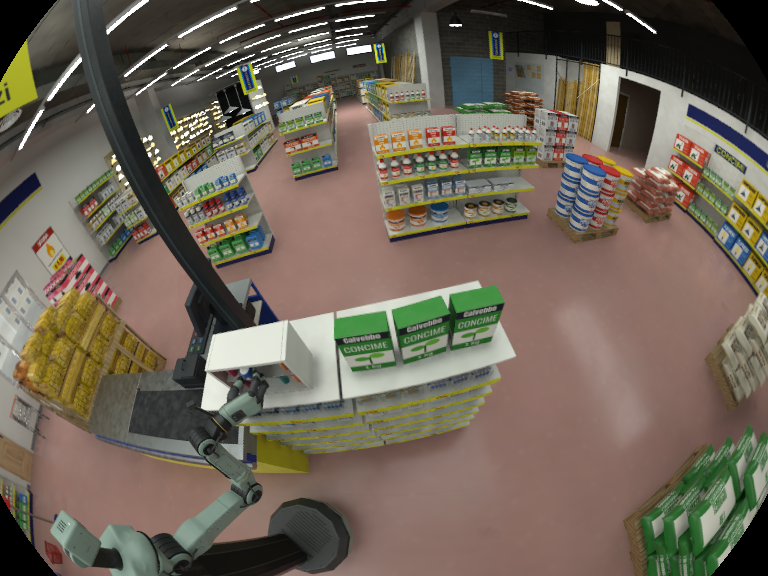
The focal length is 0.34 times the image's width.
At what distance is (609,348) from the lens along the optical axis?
182.0 cm

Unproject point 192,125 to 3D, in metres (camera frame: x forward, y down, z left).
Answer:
(9.423, -8.639, 10.181)

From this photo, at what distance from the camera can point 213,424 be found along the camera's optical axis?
53.8cm

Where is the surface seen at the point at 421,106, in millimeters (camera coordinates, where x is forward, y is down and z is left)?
(5555, -4635, -958)

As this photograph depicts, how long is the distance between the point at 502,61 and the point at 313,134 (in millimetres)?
10763

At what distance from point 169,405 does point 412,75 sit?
14357 millimetres

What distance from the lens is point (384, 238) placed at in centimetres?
333.1

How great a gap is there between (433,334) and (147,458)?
10.753 ft

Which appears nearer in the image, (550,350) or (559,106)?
(550,350)

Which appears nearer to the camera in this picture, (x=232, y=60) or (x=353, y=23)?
(x=232, y=60)

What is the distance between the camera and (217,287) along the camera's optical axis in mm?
1214

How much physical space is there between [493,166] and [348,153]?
4.503 meters

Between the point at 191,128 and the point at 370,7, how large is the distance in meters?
10.968

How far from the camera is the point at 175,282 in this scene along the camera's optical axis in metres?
3.501

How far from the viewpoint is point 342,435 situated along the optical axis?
1.217 m

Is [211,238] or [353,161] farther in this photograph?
[353,161]

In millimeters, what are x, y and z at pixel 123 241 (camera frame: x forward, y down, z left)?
(5510, -1533, 8589)

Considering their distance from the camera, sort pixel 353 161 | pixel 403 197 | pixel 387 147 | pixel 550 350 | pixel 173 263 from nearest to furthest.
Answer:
pixel 550 350
pixel 387 147
pixel 403 197
pixel 173 263
pixel 353 161

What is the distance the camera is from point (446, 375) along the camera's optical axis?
79.9 cm

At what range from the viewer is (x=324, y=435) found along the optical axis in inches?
47.10

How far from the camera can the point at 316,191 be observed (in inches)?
183.89

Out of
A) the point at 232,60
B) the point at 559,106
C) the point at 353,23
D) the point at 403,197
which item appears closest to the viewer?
the point at 403,197

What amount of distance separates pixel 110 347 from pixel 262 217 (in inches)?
105.27
